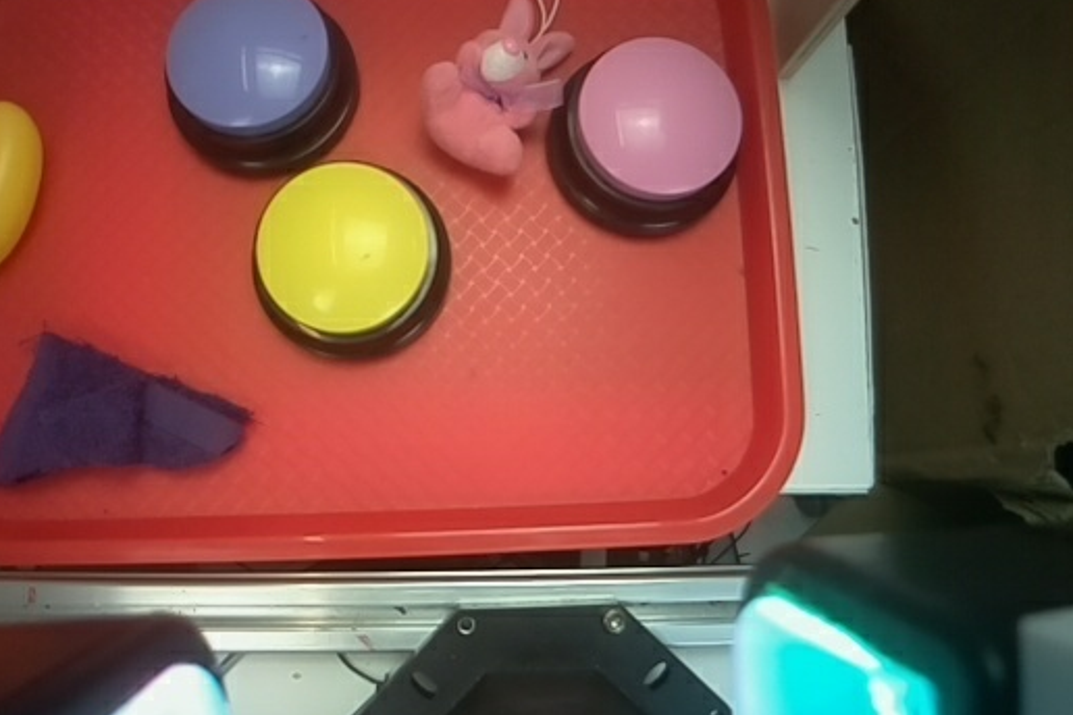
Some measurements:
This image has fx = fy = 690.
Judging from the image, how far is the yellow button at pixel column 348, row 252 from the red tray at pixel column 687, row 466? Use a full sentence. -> The distance of the yellow button at pixel column 348, row 252 from the red tray is about 18.0 cm.
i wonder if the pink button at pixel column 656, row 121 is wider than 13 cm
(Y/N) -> N.
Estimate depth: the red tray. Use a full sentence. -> The distance between the lens and the red tray is 31.8 cm.
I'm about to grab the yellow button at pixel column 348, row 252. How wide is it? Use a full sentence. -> Measured across, the yellow button at pixel column 348, row 252 comes to 8.2 cm.
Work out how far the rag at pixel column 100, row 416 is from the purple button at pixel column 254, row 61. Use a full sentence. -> The 3D distance between the rag and the purple button at pixel column 254, row 61 comes to 17.1 cm.
